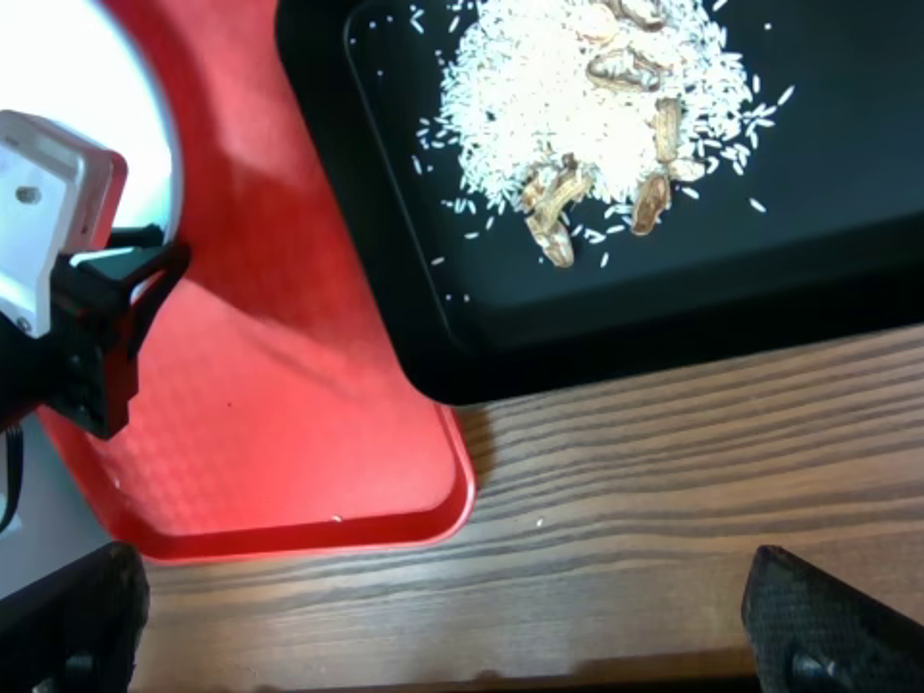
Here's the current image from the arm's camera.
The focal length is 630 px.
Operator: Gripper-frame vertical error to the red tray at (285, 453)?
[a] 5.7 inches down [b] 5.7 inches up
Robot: a
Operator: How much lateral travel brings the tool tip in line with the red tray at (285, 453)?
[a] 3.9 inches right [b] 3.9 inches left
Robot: b
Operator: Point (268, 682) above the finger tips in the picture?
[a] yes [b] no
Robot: b
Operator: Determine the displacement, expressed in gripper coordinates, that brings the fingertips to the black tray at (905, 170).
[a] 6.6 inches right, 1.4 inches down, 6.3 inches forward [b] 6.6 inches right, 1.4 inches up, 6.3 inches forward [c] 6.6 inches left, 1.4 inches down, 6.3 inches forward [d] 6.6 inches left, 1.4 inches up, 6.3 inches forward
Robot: b
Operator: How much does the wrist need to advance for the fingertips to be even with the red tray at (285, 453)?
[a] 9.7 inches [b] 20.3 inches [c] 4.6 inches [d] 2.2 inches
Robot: a
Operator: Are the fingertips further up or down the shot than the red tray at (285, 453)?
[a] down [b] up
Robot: a
